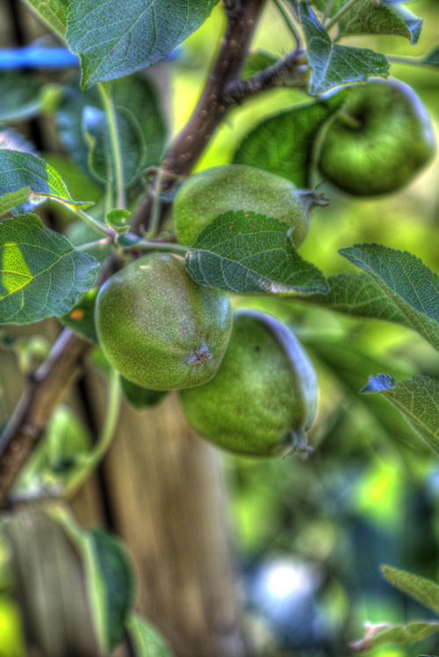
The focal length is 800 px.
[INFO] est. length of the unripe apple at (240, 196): 5 cm.
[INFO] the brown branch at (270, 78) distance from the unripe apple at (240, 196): 5 cm.
